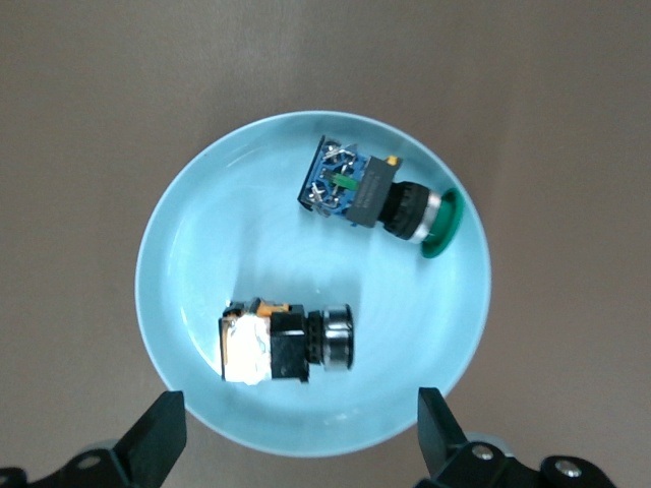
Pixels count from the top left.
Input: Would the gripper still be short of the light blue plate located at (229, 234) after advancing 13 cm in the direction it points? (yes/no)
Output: no
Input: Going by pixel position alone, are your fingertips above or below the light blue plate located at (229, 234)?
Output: In the picture, the fingertips are below the light blue plate located at (229, 234).
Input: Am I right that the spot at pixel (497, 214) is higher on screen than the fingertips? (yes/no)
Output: Yes.
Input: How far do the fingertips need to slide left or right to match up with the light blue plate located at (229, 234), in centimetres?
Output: Measured sideways from the fingers, the position of the light blue plate located at (229, 234) is 4.3 cm left.
